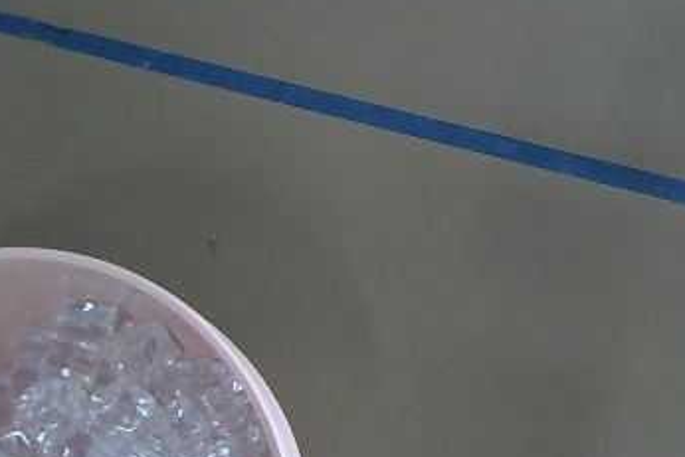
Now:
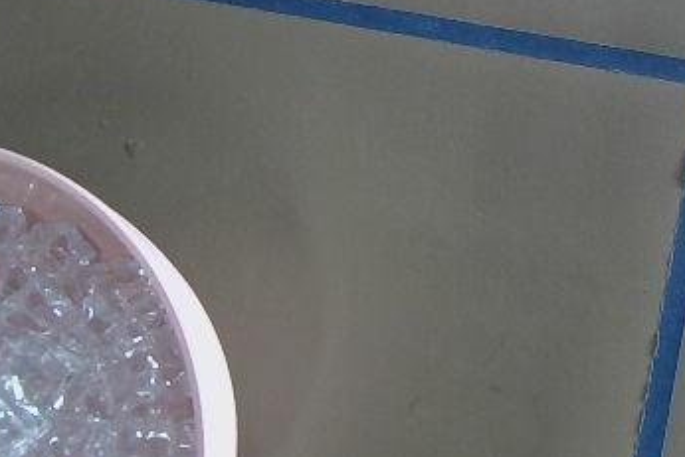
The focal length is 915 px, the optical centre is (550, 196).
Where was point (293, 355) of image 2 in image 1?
out of view
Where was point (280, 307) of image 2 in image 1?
[348, 411]
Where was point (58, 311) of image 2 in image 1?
[143, 410]
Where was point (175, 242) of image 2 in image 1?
[251, 340]
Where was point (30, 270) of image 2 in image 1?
[118, 366]
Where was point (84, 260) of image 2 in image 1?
[170, 359]
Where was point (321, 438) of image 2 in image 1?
out of view
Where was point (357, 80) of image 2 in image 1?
[436, 194]
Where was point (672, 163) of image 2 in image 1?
out of view
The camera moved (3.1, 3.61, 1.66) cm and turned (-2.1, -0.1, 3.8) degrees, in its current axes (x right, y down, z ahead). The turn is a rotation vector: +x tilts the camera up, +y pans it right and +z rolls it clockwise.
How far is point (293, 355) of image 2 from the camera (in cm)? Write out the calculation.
Match in image 1: out of view, so can't triangulate
Depth ≈ 36.4 cm
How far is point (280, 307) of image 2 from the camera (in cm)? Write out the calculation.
Match in image 1: (348, 411)
Lens distortion: small
Corrected for the turn = (348, 411) rotated by (2.1, 0.1, -3.8) degrees = (365, 389)
Disparity in x = 365 − 280 = 85 px
Pixels from centre = 365 − 550 = -185 px
Depth = (focal length × move right − pixels from centre × move ahead) / disparity = (915 × 3.1 − (-185) × 1.66) / 85 = (2836.5 − (-307.1)) / 85 = 3143.6 / 85 = 37.0 cm
